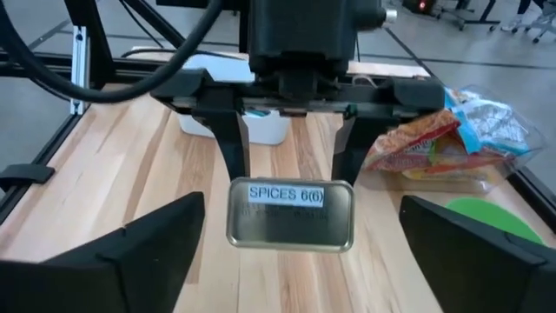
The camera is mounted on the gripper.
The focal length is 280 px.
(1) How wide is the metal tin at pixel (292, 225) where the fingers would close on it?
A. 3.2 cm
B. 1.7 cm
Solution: A
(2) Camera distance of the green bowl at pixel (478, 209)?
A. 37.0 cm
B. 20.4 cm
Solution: A
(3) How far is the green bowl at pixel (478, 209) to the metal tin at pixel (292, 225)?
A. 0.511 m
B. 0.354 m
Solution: B
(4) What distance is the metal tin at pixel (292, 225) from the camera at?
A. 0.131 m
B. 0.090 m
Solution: A
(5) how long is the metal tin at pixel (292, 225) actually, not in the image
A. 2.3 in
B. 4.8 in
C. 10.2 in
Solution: A
